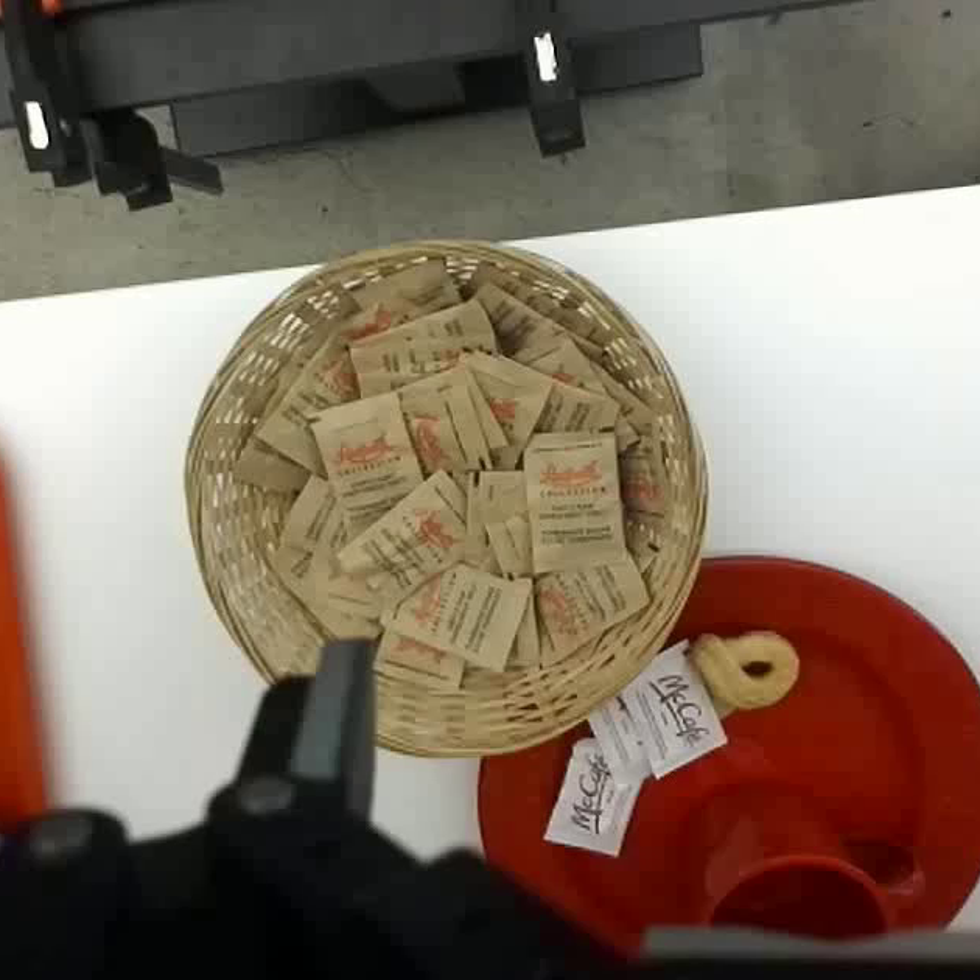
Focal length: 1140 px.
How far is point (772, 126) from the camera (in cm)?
151.7
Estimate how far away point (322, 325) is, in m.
0.52
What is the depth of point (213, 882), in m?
0.11
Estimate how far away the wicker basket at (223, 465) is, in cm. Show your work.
Physical span: about 23.6 cm
Edges: (222, 362), (675, 623)
Span in pixels = sqrt((675 - 222)^2 + (623 - 362)^2) = 523 px
Distance from the camera = focal length * physical span / span in pixels = 1140 * 23.6 / 523 = 51.4 cm
